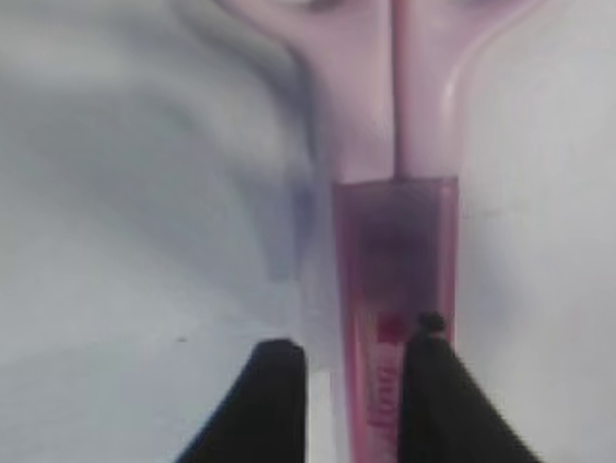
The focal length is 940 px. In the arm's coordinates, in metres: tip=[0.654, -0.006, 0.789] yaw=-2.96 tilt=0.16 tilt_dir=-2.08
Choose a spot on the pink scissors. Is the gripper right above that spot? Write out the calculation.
Pink scissors: pixel (388, 45)
Going straight down, the gripper lands at: (341, 345)
Gap right in the image ≈ 0.007 m
Gap up in the image ≈ 0.043 m
Image right, in the arm's axes = (cos(yaw), sin(yaw)) = (cos(-2.96), sin(-2.96)) = (-0.984, -0.181)
Image up, in the arm's axes = (-sin(yaw), cos(yaw)) = (0.181, -0.984)
Move = gap right × image right + gap up × image up = 0.007 × (-0.984, -0.181) + 0.043 × (0.181, -0.984) = (0.001, -0.044) m
Target = tip + move = (0.654, -0.006) + (0.001, -0.044) = (0.655, -0.050) m
Distance to move = √(0.001² + (-0.044)²) = 0.044 m
Lined up (within 0.02 m)? 0.044 ≥ 0.02, so no
